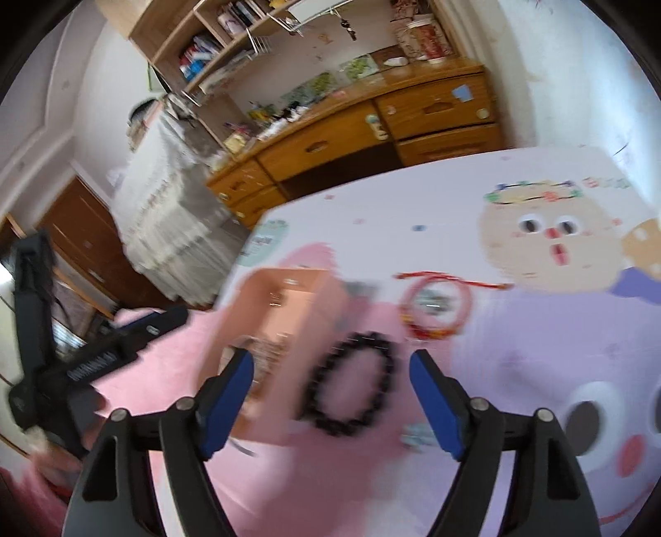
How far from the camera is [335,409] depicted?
20.1cm

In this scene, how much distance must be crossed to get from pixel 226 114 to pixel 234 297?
129.8 centimetres

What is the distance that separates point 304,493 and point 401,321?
0.179 meters

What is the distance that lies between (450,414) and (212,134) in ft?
4.637

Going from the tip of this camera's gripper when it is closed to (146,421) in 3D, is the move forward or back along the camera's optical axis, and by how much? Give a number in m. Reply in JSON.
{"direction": "back", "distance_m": 0.069}

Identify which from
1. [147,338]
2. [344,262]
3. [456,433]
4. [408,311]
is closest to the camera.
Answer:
[456,433]

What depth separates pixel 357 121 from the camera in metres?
0.652

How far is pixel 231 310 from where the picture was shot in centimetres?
29.3

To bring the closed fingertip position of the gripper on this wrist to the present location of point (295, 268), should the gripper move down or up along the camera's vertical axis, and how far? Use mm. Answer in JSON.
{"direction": "up", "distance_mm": 53}

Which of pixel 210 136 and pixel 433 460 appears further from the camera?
pixel 210 136

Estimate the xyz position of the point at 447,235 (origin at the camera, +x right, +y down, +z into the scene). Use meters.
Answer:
(0.123, -0.052, 0.246)

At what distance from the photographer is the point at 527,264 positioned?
17.8 cm

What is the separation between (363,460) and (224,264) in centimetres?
140.3

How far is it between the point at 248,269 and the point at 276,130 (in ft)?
2.156

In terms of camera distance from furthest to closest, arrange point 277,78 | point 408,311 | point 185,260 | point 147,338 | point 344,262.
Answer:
point 185,260, point 277,78, point 344,262, point 408,311, point 147,338

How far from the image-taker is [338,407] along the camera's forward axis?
0.201 metres

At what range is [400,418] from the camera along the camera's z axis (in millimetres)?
169

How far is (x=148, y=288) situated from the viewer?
2700 mm

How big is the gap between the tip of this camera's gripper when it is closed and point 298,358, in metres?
0.094

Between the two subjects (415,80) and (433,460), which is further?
(415,80)

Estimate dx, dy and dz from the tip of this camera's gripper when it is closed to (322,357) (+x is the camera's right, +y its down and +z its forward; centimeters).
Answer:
(-1.0, 3.4, 10.8)

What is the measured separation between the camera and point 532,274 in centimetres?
17.1

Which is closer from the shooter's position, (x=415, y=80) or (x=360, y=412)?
(x=360, y=412)

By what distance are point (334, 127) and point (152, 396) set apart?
3.417 ft

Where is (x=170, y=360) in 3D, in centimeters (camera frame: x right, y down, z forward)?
(-49.8, 23.5, 64.3)

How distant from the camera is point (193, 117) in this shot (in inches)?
37.05

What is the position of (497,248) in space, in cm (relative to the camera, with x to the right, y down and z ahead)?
(16.0, -3.5, 20.5)
